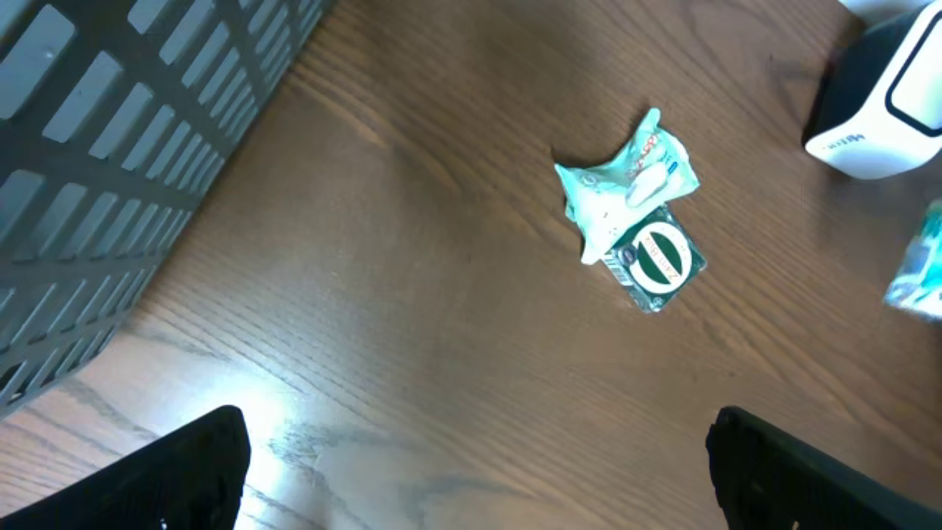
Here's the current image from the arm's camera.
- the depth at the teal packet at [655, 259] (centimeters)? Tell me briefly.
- Along the camera's viewing axis, the teal packet at [655, 259] is 37.5 cm out.
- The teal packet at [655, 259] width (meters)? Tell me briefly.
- A grasp on the teal packet at [655, 259] requires a jaw opening of about 0.067 m.
